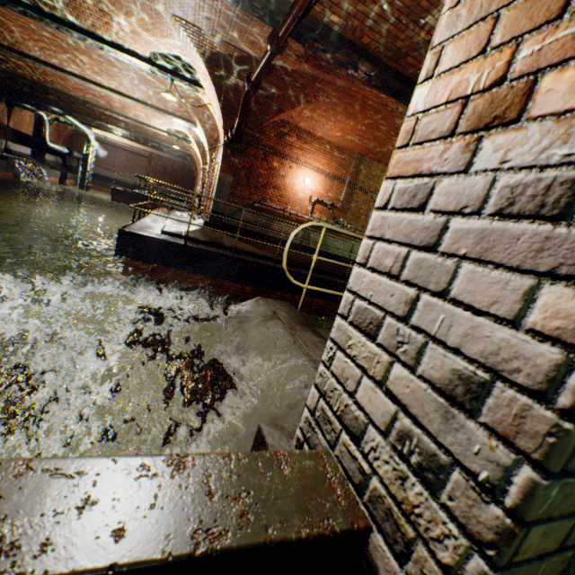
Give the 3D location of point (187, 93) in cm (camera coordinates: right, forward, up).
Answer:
(-374, 1073, 722)

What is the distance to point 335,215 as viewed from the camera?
435 inches

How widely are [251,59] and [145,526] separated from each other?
8805 millimetres

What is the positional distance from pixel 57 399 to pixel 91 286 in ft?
58.0

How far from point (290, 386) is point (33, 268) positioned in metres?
20.8

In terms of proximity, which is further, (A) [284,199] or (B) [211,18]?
(A) [284,199]

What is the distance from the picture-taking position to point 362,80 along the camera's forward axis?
5.65 meters

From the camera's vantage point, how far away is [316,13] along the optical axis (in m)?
4.52

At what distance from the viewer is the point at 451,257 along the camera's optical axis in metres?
0.65

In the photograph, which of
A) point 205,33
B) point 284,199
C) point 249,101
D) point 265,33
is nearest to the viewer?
point 265,33

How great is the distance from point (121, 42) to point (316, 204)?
23.3 ft

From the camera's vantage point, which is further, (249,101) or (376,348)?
(249,101)

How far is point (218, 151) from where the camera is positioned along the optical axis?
1212cm

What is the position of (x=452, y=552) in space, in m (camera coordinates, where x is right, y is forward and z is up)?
(0.30, 0.53, -0.49)

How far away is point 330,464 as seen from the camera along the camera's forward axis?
2.79ft

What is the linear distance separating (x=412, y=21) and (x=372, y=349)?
18.7ft

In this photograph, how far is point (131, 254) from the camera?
23.1 ft

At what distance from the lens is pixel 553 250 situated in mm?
478

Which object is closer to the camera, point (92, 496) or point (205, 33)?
point (92, 496)

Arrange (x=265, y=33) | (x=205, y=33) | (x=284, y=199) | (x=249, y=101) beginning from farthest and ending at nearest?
(x=284, y=199) → (x=249, y=101) → (x=205, y=33) → (x=265, y=33)

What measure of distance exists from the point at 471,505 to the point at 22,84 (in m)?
26.5

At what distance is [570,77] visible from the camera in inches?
19.9

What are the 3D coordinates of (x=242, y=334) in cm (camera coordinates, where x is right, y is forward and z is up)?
(-43, 270, -44)
